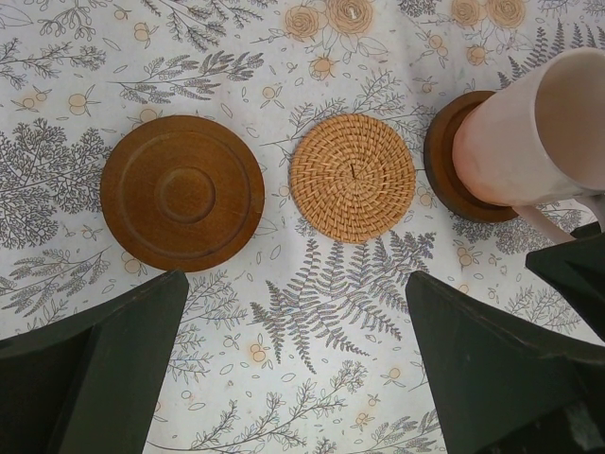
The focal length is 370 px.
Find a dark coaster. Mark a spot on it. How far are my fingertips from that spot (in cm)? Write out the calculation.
Where the fingertips would meet: at (295, 278), depth ≈ 14.9 cm
Dark coaster: at (183, 188), depth ≈ 25.5 cm
Forward = object depth - fingertip depth = 25.5 - 14.9 = 10.6 cm
Right of the fingertips ≈ -8.0 cm
Down from the fingertips ≈ -4.9 cm
Total distance = sqrt(forward^2 + right^2 + down^2) = sqrt(10.6^2 + (-8.0)^2 + (-4.9)^2) = 14.2 cm
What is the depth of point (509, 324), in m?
0.090
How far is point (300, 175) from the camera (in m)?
0.273
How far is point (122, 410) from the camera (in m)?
0.098
